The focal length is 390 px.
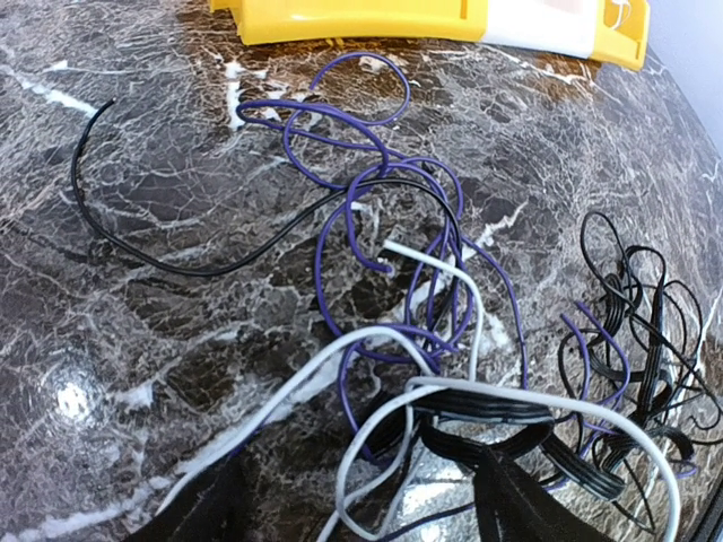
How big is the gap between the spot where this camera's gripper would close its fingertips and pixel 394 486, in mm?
25

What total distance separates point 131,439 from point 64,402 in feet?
0.076

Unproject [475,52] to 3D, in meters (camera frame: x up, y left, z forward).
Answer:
(0.133, -0.074, 0.200)

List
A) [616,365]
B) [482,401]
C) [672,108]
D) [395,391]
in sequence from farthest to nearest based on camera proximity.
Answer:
[672,108]
[616,365]
[395,391]
[482,401]

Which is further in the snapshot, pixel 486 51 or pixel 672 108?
pixel 672 108

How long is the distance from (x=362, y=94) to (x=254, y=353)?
11.6 cm

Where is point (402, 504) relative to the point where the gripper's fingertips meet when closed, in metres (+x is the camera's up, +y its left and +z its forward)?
(-0.020, -0.014, 0.016)

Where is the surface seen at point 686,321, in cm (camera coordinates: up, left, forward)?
(-3.4, -23.2, 19.8)

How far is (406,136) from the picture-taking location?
0.156 meters

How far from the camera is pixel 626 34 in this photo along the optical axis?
23.8 centimetres

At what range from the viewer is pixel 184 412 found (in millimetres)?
98

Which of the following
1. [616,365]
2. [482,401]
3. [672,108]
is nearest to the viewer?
[482,401]

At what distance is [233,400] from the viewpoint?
0.341ft

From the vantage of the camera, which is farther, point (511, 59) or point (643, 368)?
point (511, 59)

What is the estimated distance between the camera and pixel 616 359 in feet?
0.521

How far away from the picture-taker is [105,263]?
0.103 metres

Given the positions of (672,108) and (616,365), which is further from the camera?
(672,108)

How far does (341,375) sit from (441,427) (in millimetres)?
40

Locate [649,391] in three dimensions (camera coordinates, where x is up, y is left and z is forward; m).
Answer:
(-0.054, -0.134, 0.134)

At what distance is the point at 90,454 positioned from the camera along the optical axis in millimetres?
84

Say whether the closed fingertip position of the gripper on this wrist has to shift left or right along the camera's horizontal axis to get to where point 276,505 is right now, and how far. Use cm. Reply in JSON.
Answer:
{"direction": "left", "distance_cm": 2.4}

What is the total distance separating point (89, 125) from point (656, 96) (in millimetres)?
529

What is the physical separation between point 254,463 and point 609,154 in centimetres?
27.5

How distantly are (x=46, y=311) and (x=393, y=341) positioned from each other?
0.366 ft

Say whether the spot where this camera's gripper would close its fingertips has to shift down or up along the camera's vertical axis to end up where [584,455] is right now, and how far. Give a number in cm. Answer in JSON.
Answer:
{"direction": "down", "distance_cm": 2.6}

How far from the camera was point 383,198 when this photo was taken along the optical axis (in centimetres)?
14.2

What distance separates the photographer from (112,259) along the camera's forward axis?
104 mm
